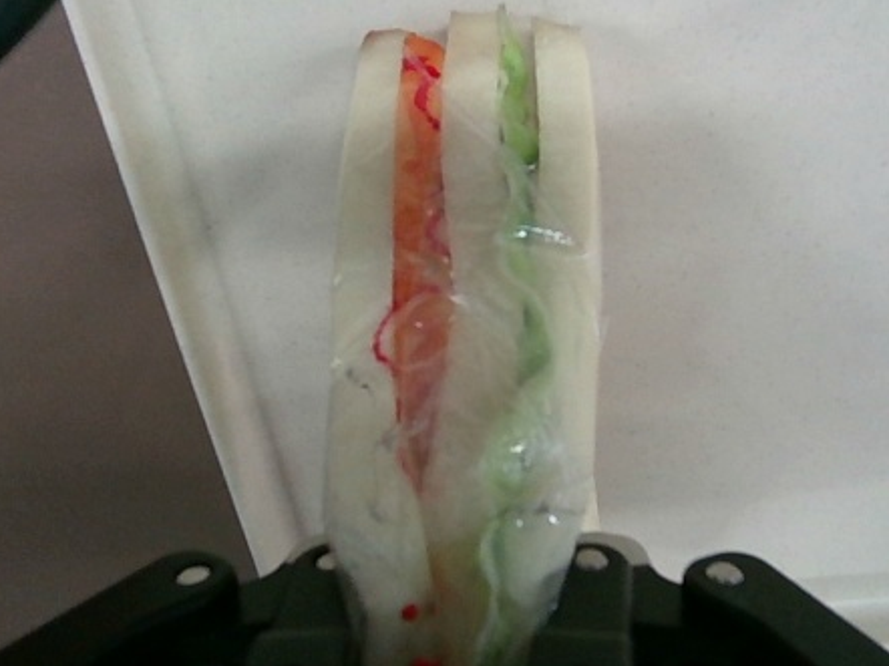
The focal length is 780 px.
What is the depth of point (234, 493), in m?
0.228
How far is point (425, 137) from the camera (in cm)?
15.6
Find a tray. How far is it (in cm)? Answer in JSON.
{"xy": [861, 57], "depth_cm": 18.3}
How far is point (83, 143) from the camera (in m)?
0.207
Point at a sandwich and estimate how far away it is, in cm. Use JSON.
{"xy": [465, 359], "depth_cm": 13.2}
